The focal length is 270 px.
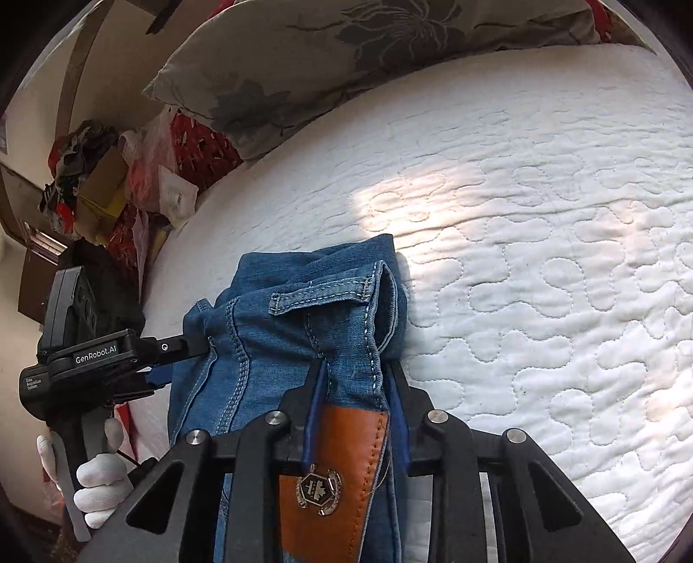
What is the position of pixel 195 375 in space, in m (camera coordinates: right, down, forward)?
(-0.122, 0.060, 0.176)

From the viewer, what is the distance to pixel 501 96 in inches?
5.84

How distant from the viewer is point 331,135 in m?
0.259

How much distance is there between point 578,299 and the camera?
0.303 feet

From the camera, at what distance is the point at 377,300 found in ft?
0.370

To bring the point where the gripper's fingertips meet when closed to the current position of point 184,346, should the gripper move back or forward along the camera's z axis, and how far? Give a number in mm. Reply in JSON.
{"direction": "forward", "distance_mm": 34}

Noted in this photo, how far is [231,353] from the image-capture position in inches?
6.28

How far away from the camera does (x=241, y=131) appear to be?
34.9 centimetres

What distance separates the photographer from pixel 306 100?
0.305 metres

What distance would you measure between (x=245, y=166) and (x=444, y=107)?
363mm

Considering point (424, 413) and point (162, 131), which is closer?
point (424, 413)

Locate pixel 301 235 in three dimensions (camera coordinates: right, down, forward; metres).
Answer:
(-0.041, -0.049, 0.204)

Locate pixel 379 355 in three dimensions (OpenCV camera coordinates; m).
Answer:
(0.012, 0.026, 0.117)

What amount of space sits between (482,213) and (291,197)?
180 mm

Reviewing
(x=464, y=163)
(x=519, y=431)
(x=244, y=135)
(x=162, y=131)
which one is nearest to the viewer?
(x=519, y=431)

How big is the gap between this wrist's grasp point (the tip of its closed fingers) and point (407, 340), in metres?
0.031

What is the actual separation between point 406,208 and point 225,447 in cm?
15.8

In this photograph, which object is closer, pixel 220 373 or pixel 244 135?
pixel 220 373

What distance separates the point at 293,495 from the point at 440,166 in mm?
200

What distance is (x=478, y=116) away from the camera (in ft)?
0.505

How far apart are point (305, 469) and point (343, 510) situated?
1.42 inches

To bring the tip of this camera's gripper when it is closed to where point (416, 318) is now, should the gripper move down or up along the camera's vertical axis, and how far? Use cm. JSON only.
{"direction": "up", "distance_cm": 2.5}

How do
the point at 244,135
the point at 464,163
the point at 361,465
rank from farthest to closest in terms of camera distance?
the point at 244,135, the point at 464,163, the point at 361,465

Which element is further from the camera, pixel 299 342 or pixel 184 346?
pixel 184 346

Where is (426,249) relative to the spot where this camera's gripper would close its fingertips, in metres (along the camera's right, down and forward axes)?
(0.040, -0.064, 0.017)

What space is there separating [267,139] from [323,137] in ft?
0.468

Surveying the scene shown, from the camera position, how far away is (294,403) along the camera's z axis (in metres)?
0.088
